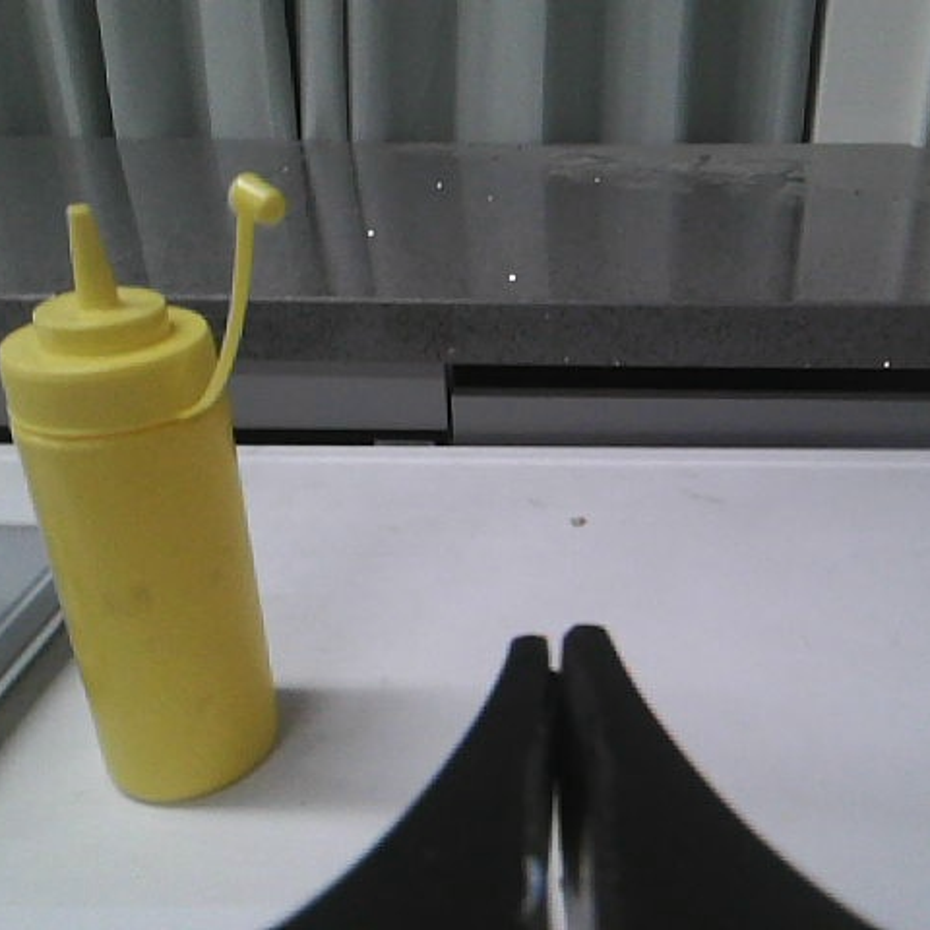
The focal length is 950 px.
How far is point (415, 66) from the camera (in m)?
1.107
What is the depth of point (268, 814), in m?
0.335
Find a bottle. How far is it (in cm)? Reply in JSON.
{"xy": [144, 562], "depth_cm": 29.8}
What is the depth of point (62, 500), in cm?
28.7
